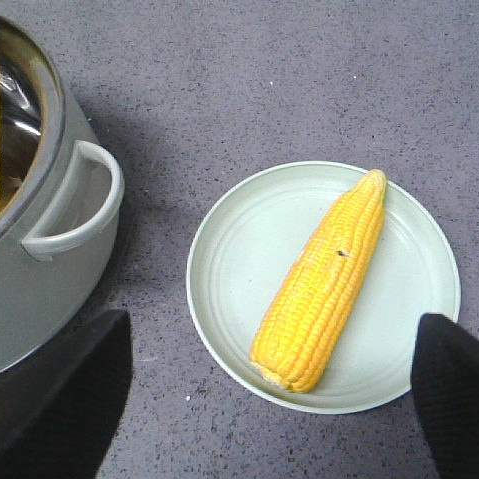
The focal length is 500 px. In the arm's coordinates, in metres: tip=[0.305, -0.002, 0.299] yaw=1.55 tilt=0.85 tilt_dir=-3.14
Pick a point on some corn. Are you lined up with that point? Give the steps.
Corn: at (307, 315)
Spot straight below the gripper: (275, 434)
Error right in the image: about 0.020 m
Error up in the image: about 0.065 m
Image right, in the arm's axes = (cos(yaw), sin(yaw)) = (cos(1.55), sin(1.55)) = (0.021, 1.000)
Image up, in the arm's axes = (-sin(yaw), cos(yaw)) = (-1.000, 0.021)
Move = error right * image right + error up * image up = 0.020 * (0.021, 1.000) + 0.065 * (-1.000, 0.021) = (-0.065, 0.021) m
Target = tip + move = (0.305, -0.002) + (-0.065, 0.021) = (0.240, 0.019) m
Length of the move = sqrt((-0.065)^2 + 0.021^2) = 0.068 m
Lined up (within 0.02 m)? 0.068 >= 0.02, so no
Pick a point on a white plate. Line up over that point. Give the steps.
White plate: at (253, 234)
Spot straight below the gripper: (275, 434)
Error right in the image: about -0.019 m
Error up in the image: about 0.145 m
Image right, in the arm's axes = (cos(yaw), sin(yaw)) = (cos(1.55), sin(1.55)) = (0.021, 1.000)
Image up, in the arm's axes = (-sin(yaw), cos(yaw)) = (-1.000, 0.021)
Move = error right * image right + error up * image up = -0.019 * (0.021, 1.000) + 0.145 * (-1.000, 0.021) = (-0.145, -0.016) m
Target = tip + move = (0.305, -0.002) + (-0.145, -0.016) = (0.160, -0.018) m
Length of the move = sqrt((-0.145)^2 + (-0.016)^2) = 0.146 m
Lined up before the move (within 0.02 m)? 0.146 >= 0.02, so no
